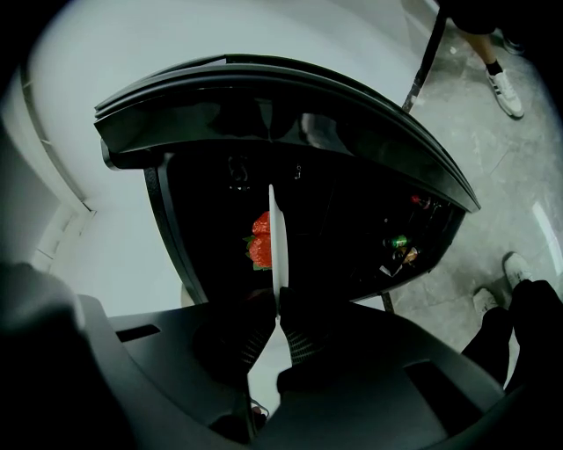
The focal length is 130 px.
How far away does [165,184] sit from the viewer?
11.2 cm

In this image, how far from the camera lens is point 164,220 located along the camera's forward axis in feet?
0.43

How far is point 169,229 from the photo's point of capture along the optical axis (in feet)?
0.45

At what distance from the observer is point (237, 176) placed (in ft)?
0.53

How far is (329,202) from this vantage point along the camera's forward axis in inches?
17.67

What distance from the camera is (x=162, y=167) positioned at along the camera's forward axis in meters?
0.10
